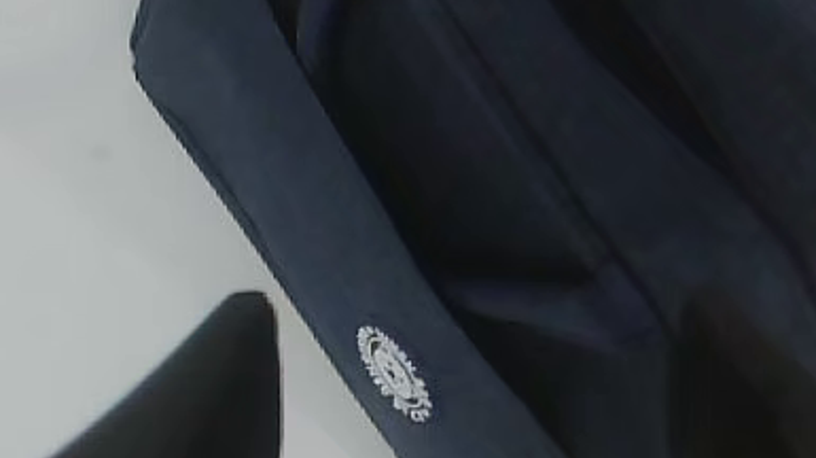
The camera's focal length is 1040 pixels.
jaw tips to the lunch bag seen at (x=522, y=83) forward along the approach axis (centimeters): 10.4
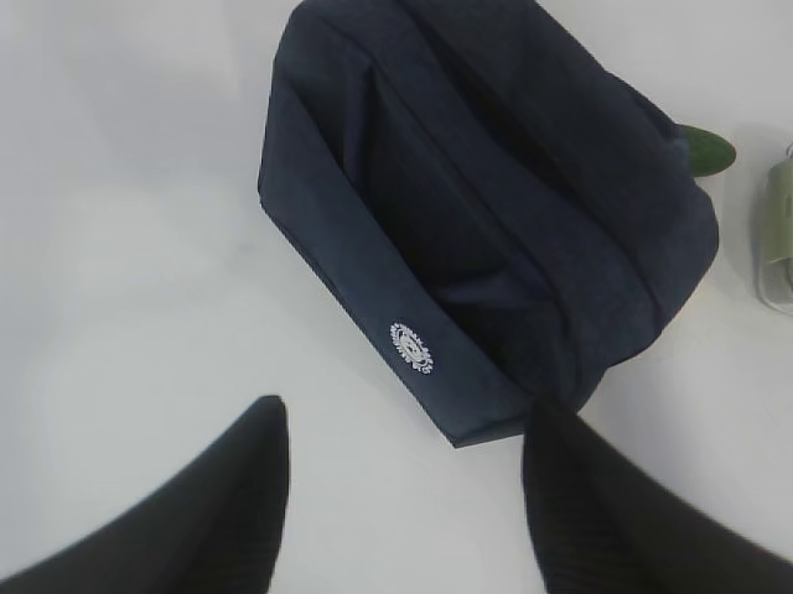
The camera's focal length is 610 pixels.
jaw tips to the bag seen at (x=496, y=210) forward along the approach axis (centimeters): 12.3
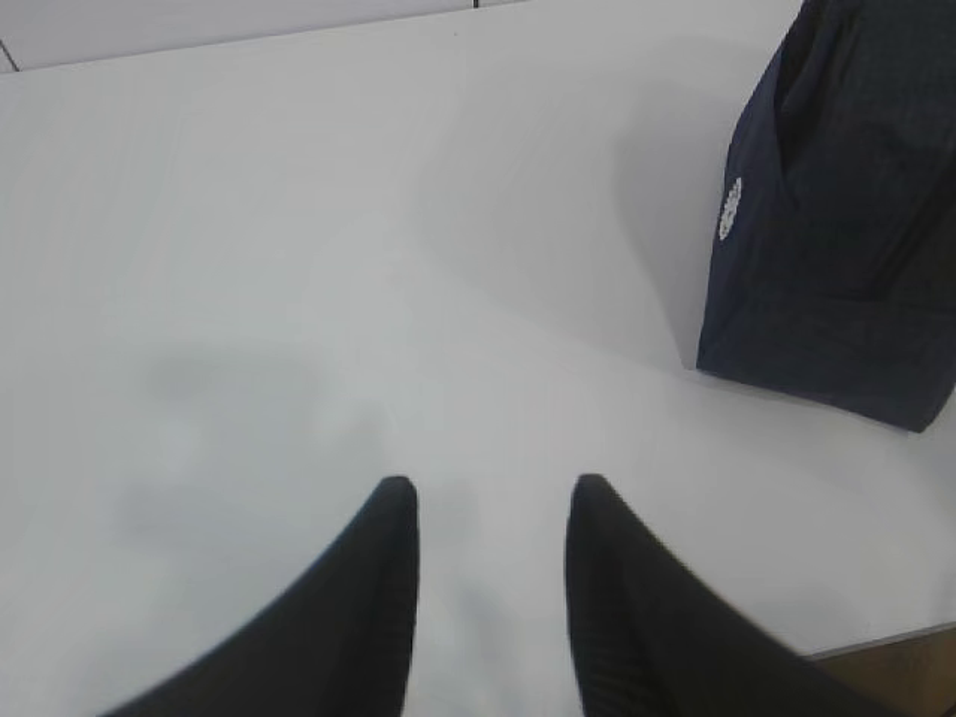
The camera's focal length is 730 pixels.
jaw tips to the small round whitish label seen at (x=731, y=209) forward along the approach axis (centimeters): 29.8
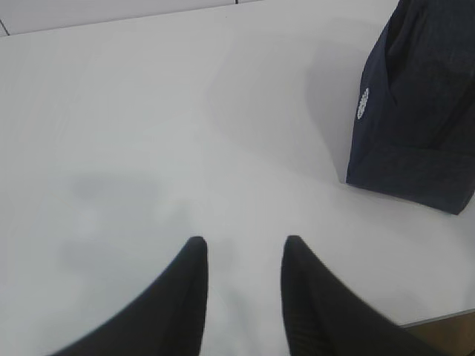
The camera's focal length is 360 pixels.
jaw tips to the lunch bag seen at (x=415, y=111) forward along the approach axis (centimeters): 20.7
